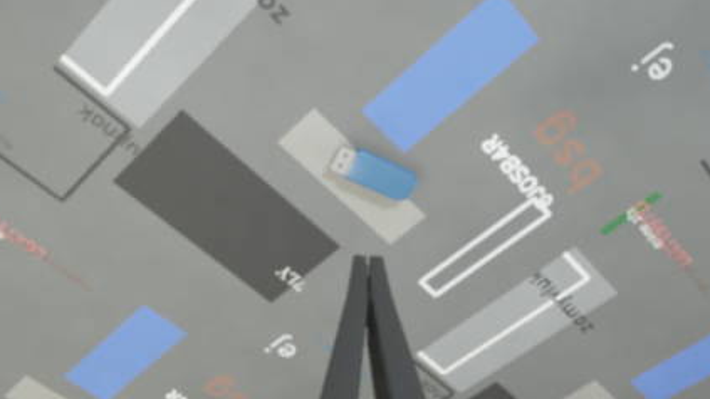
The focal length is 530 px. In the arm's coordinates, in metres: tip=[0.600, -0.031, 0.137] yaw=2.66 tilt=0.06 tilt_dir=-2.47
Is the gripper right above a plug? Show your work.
Plug: pixel (375, 173)
Going straight down, the gripper lands at: (357, 158)
Gap right in the picture ≈ 0.010 m
Gap up in the picture ≈ -0.007 m
Picture right, in the arm's axes = (cos(yaw), sin(yaw)) = (cos(2.66), sin(2.66)) = (-0.886, 0.463)
Picture up, in the arm's axes = (-sin(yaw), cos(yaw)) = (-0.463, -0.886)
Move = gap right · picture right + gap up · picture up = 0.010 · (-0.886, 0.463) + (-0.007) · (-0.463, -0.886) = (-0.006, 0.011) m
New position = tip + move = (0.600, -0.031) + (-0.006, 0.011) = (0.594, -0.020) m
Length of the move = √((-0.006)² + 0.011²) = 0.013 m
Lined up (within 0.02 m)? 0.013 < 0.02, so yes
